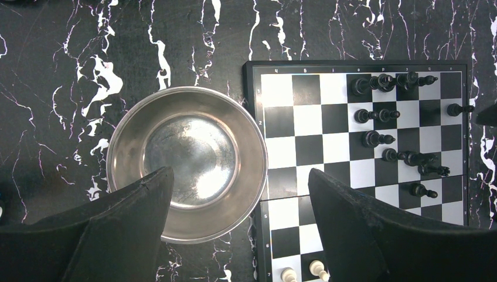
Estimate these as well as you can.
As the camera sees it, how much left or right, up or down, and forward or back does the steel bowl at (189, 130) need to travel to get to the black pawn at (454, 108)?
1) 307 millimetres right / 28 millimetres up / 45 millimetres forward
2) 307 millimetres left / 28 millimetres up / 45 millimetres forward
3) 307 millimetres right / 28 millimetres down / 45 millimetres forward
4) 307 millimetres left / 28 millimetres down / 45 millimetres forward
Answer:
1) 307 millimetres right / 28 millimetres up / 45 millimetres forward
Would a person carrying the black pawn over to the board at (302, 105) have to move it toward the right or the left side of the photo?
1) left
2) right
Answer:
1) left
